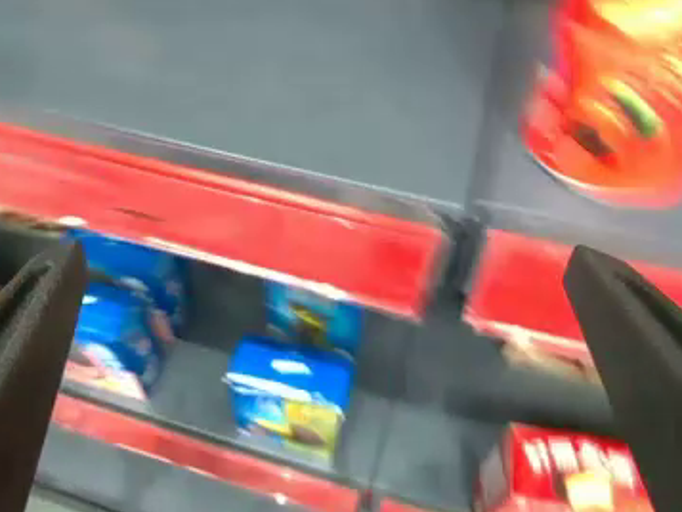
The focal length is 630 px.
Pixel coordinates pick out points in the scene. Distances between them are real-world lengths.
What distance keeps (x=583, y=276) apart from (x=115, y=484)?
0.971m

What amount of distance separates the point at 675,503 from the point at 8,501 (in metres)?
0.095

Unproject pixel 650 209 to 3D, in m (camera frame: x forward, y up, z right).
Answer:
(0.249, 0.017, 0.117)

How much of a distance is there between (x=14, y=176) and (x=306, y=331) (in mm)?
376

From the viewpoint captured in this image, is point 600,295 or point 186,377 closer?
point 600,295

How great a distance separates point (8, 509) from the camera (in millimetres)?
83

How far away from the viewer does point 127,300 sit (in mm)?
552

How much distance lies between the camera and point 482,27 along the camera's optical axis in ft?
1.028

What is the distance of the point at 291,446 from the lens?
0.570m

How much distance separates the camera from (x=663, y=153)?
0.233 m

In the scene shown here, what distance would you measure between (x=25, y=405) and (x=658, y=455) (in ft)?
0.313

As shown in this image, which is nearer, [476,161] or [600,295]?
[600,295]

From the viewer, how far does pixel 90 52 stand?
0.295 metres

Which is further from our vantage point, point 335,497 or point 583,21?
point 335,497

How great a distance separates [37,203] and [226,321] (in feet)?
1.250

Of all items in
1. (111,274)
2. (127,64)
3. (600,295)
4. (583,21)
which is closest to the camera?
(600,295)

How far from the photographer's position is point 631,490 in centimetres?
48.5

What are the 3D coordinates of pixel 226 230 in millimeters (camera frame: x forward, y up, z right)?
(263, 11, -49)

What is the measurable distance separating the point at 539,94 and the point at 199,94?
5.66 inches

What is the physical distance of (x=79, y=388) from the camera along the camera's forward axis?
60.5 centimetres

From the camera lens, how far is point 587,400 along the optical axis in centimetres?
62.8

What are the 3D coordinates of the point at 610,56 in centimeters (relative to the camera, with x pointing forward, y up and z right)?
(21.4, 6.5, 8.7)

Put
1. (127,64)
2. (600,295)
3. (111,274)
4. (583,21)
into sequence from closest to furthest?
(600,295) < (583,21) < (127,64) < (111,274)
